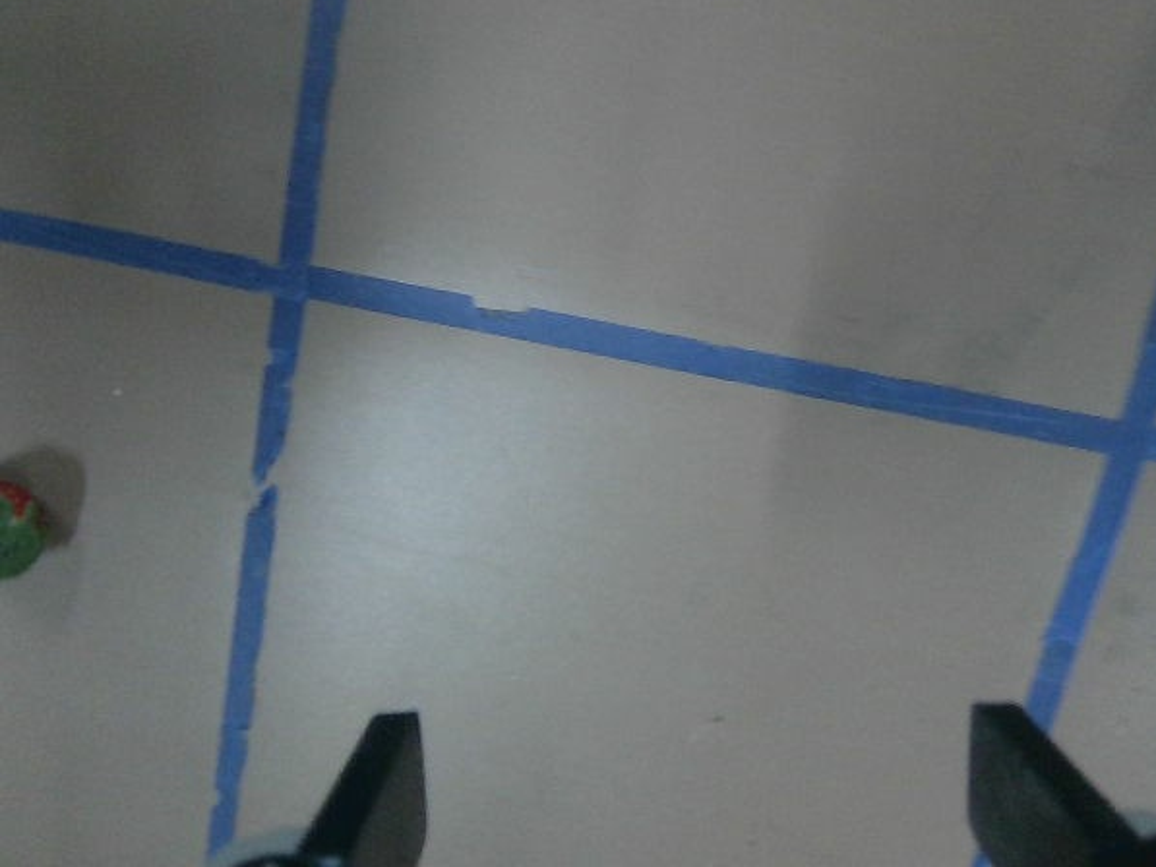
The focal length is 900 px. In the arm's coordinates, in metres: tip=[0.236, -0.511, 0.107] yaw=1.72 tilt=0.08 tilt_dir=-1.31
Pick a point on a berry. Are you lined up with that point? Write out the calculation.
Berry: at (18, 527)
Where the gripper would land: (696, 556)
Offset right in the picture ≈ -0.209 m
Offset up in the picture ≈ 0.011 m
Picture right, in the arm's axes = (cos(yaw), sin(yaw)) = (cos(1.72), sin(1.72)) = (-0.149, 0.989)
Picture up, in the arm's axes = (-sin(yaw), cos(yaw)) = (-0.989, -0.149)
Move = offset right · picture right + offset up · picture up = -0.209 · (-0.149, 0.989) + 0.011 · (-0.989, -0.149) = (0.020, -0.208) m
Target = tip + move = (0.236, -0.511) + (0.020, -0.208) = (0.256, -0.719) m
Length of the move = √(0.020² + (-0.208)²) = 0.209 m
Lined up (within 0.02 m)? 0.209 ≥ 0.02, so no
